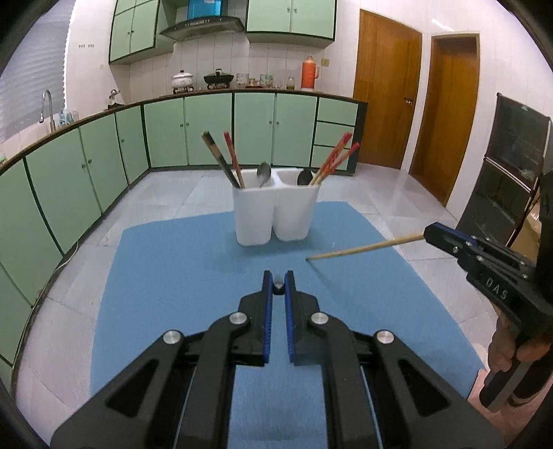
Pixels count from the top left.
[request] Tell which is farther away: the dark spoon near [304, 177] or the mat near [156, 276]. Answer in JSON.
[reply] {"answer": "dark spoon"}
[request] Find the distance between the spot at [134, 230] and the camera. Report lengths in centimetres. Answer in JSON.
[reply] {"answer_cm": 40.8}
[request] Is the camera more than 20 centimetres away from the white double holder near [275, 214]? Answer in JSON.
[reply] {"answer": true}
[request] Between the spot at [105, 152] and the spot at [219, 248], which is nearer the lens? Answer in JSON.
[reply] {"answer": "spot at [219, 248]"}
